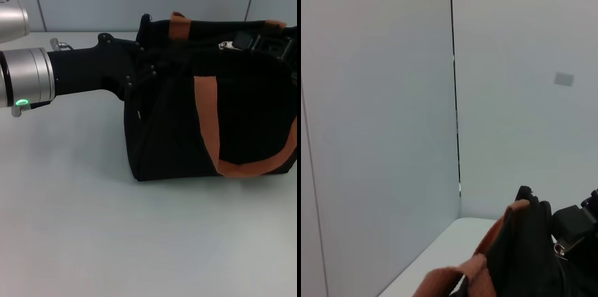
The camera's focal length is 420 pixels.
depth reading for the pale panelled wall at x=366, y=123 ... 54.0cm
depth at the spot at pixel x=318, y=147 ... 45.8cm
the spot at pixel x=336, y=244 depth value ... 49.1cm
